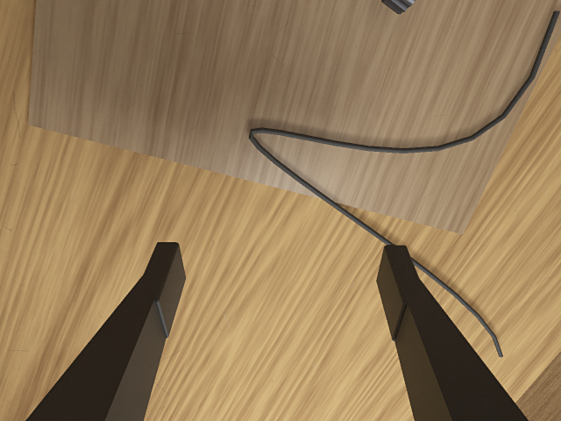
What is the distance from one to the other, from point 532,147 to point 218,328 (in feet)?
0.802

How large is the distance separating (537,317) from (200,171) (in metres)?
0.282

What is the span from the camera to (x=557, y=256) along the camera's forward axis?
26.9 cm

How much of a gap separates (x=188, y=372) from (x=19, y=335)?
0.386 ft

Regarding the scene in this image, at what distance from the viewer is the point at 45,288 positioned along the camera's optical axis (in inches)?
9.41

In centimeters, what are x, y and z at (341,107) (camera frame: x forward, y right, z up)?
(21.5, 3.6, 6.1)

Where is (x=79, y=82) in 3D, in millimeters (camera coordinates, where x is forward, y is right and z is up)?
(197, -109, 69)

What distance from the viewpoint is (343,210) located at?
23.5 cm

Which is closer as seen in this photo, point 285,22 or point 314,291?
point 285,22

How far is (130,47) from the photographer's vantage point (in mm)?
194

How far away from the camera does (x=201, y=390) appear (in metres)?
0.281

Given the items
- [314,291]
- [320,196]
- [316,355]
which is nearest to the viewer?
[320,196]

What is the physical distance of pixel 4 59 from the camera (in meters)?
0.192

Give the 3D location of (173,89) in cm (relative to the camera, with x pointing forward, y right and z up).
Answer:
(20.3, -5.9, 6.7)

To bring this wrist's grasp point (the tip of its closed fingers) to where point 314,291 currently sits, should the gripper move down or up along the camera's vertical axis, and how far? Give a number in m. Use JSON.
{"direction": "down", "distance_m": 0.038}

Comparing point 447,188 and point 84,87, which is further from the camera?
point 447,188

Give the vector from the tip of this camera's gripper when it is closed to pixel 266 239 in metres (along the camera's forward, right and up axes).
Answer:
(0.107, -0.010, 0.000)

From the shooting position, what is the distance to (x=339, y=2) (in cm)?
19.6

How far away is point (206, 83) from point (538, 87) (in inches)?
7.90

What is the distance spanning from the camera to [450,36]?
0.681 ft

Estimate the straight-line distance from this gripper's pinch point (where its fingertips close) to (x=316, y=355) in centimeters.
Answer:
17.4

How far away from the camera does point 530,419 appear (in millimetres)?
1352

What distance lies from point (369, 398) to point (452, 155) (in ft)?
0.672

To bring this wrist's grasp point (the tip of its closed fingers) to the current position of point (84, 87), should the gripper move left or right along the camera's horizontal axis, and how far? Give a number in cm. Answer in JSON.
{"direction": "left", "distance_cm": 10.7}

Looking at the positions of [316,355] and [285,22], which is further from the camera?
[316,355]

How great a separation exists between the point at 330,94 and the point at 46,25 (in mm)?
154

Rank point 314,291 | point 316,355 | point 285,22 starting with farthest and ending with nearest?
point 316,355 → point 314,291 → point 285,22
